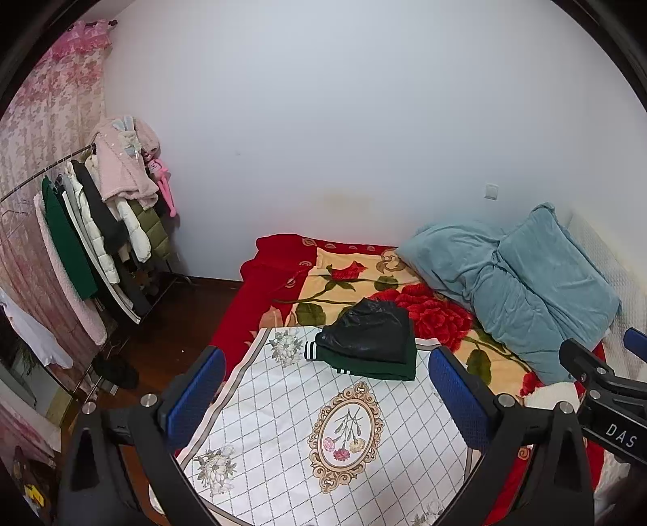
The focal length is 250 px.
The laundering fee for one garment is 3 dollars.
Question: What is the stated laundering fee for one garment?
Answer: The stated laundering fee for one garment is 3 dollars.

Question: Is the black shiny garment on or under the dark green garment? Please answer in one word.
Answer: On

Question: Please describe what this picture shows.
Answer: The picture shows a bedroom viewed from above a robotic gripper, with folded garments on a bed covered in floral fabrics and a rack of clothes standing beside a pink curtain.

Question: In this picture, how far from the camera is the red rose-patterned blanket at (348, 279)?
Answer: Close to 118.0 centimeters.

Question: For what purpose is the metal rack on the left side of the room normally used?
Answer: Hanging clothes

